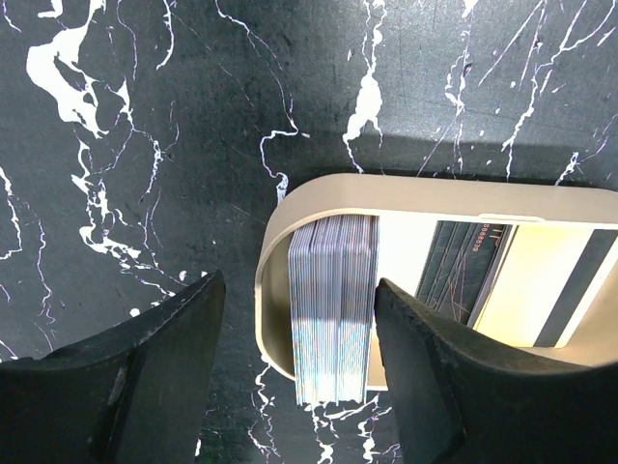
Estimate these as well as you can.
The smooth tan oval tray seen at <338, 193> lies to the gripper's right.
